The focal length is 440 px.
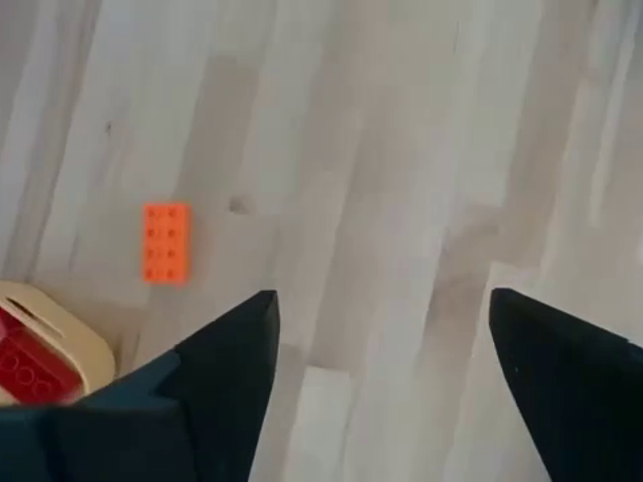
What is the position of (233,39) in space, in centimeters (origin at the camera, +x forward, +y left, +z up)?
(37.5, 7.5, 17.3)

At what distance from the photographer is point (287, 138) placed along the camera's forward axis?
0.377 metres

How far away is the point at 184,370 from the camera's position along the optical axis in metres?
0.066

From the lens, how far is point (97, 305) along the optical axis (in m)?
0.366

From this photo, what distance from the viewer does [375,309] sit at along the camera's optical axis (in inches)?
14.99

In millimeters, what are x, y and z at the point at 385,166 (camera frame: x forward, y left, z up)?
(382, -56, 65)

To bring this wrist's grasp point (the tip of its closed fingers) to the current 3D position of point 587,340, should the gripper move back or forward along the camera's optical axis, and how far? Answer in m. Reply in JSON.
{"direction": "back", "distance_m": 0.032}

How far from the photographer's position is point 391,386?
38.1cm

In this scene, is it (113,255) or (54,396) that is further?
(113,255)

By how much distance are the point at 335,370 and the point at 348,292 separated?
6.9 centimetres

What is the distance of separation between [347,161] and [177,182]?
0.477ft

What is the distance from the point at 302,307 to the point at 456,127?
0.210m

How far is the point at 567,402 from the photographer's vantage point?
0.247 ft

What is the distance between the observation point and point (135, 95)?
0.369m

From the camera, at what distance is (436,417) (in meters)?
0.383

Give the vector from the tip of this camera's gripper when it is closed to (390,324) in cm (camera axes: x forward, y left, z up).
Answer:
(27.3, -4.6, -5.5)

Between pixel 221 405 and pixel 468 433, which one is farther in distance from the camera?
pixel 468 433

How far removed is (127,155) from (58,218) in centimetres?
7.6

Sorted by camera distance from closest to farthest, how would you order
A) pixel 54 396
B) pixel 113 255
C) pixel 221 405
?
pixel 221 405 → pixel 54 396 → pixel 113 255

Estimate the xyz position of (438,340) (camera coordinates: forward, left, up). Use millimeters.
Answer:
(384, -105, -89)

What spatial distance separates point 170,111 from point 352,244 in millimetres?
191

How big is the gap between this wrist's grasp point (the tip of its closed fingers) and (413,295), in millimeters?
284

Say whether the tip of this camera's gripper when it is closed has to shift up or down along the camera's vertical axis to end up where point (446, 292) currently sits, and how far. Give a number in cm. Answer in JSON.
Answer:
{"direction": "down", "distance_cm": 2.7}

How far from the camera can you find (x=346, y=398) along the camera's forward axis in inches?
14.91

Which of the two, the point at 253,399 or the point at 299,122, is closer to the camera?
the point at 253,399

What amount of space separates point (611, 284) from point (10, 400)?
520 millimetres

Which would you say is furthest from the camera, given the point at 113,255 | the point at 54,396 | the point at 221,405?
the point at 113,255
